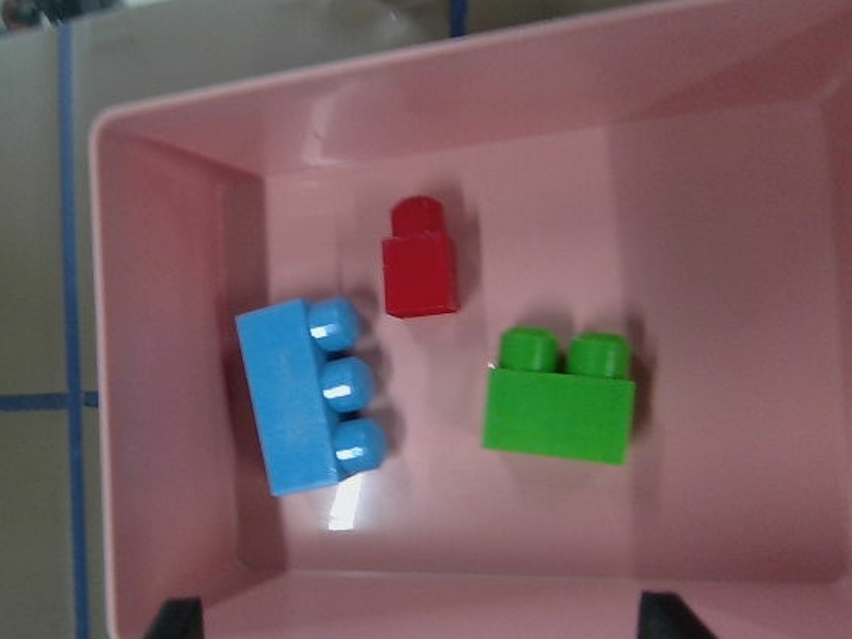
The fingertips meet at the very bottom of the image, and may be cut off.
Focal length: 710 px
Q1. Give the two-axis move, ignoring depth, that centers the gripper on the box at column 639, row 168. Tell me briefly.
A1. 119 mm right and 125 mm up in the gripper's frame.

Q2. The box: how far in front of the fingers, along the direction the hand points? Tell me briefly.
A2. Around 197 mm to go.

